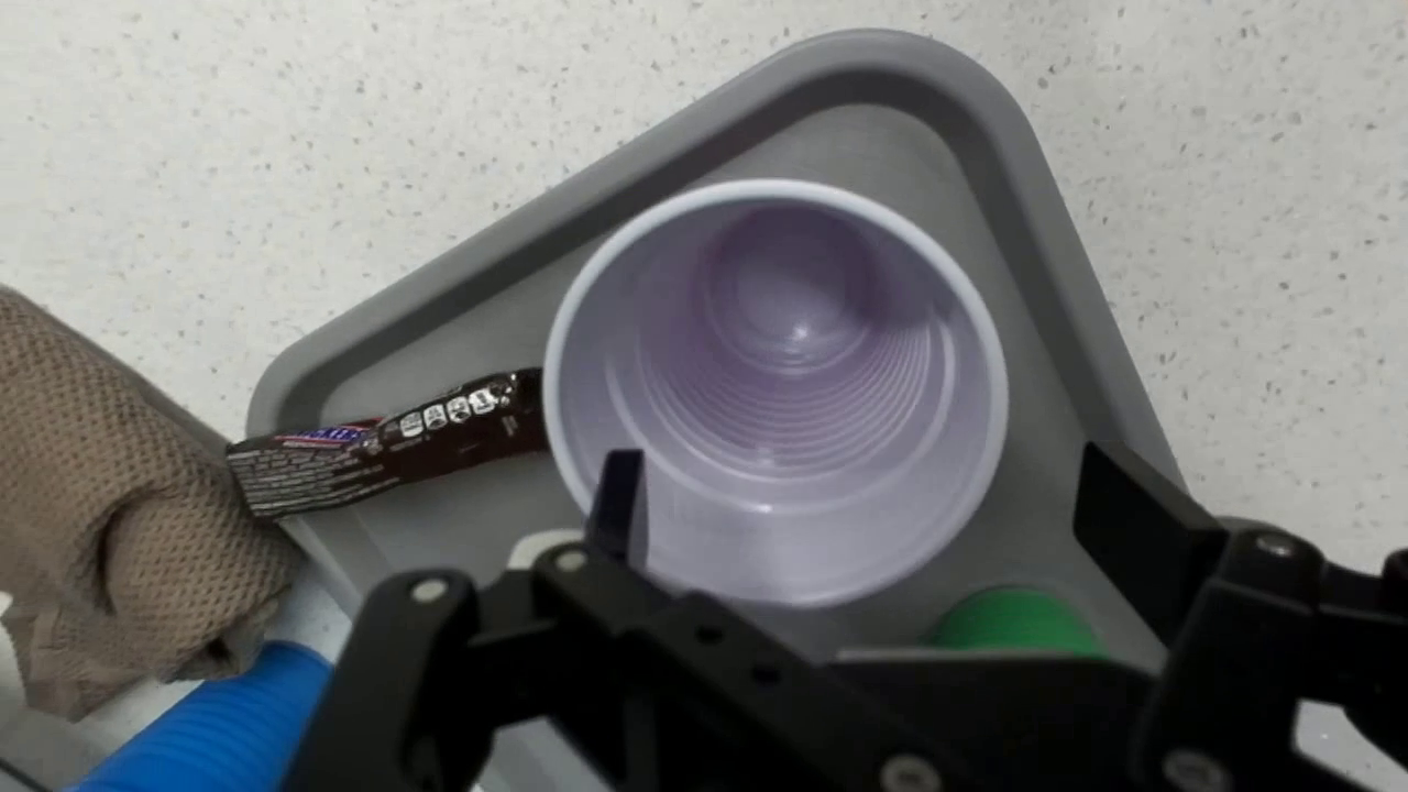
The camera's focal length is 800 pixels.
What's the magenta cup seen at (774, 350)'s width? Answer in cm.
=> 9.2 centimetres.
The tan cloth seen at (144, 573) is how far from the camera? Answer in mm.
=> 279 millimetres.
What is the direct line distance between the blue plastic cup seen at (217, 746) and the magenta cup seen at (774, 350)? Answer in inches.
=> 10.0 inches.
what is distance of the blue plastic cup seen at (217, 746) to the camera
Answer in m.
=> 0.301 metres.
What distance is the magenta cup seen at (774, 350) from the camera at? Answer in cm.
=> 27.9 centimetres.
